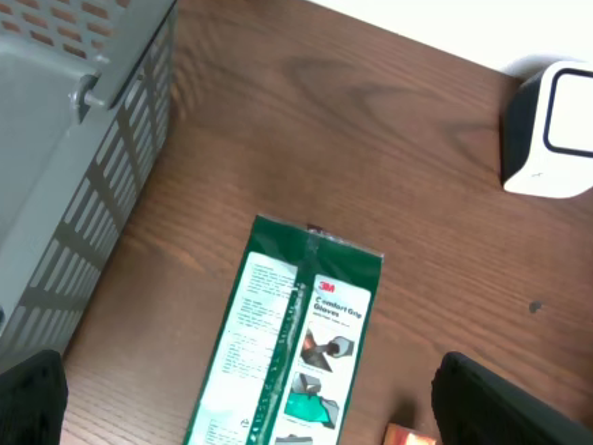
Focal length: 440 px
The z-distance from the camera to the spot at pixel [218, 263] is 0.438 m.
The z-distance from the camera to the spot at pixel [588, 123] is 0.475 m.
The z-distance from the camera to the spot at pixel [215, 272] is 0.435 m.
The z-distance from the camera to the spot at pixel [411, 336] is 0.460 m.
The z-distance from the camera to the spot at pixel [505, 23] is 0.499 m.
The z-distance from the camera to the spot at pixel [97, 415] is 0.382 m.
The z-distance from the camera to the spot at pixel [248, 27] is 0.513 m.
